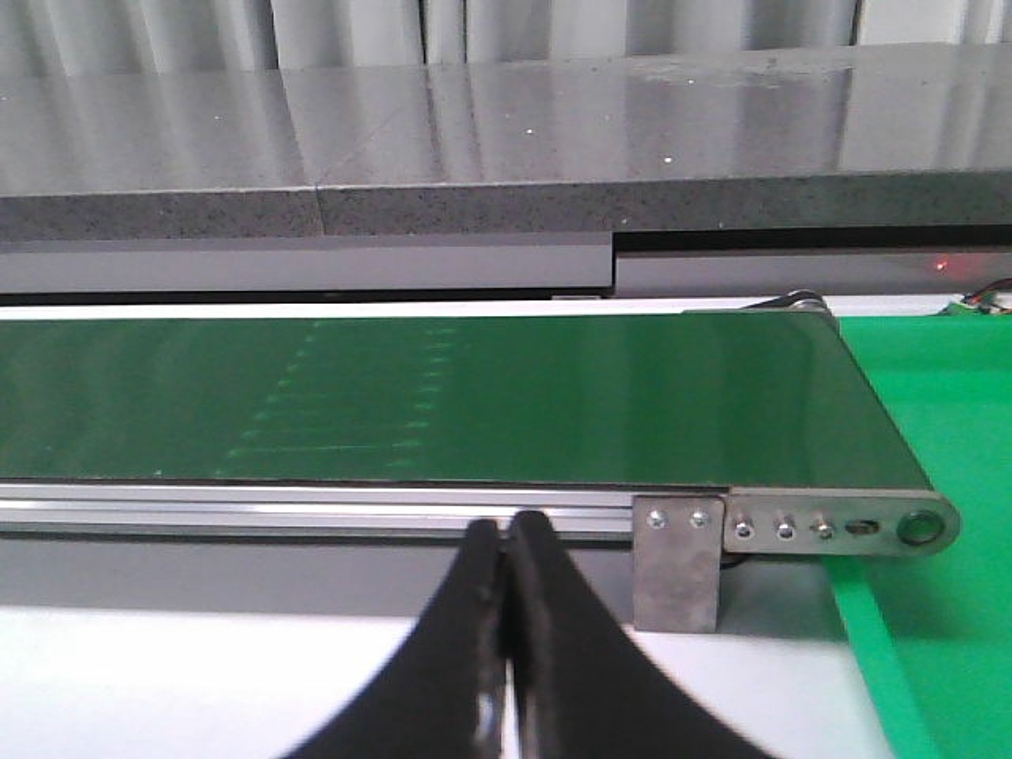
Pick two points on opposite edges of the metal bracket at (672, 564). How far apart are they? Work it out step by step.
Physical span ≈ 3.3 cm
Opposite edges: (634, 564), (720, 564)
Span in pixels = 720 - 634 = 86 px
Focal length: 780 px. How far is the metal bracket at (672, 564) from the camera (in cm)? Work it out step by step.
Depth = focal length × physical span / span in pixels = 780 × 3.3 / 86 = 29.9 cm
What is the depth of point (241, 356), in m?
0.407
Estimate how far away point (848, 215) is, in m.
0.558
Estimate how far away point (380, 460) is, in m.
0.320
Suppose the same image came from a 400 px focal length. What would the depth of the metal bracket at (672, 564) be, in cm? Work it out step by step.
Depth = focal length × physical span / span in pixels = 400 × 3.3 / 86 = 15.3 cm
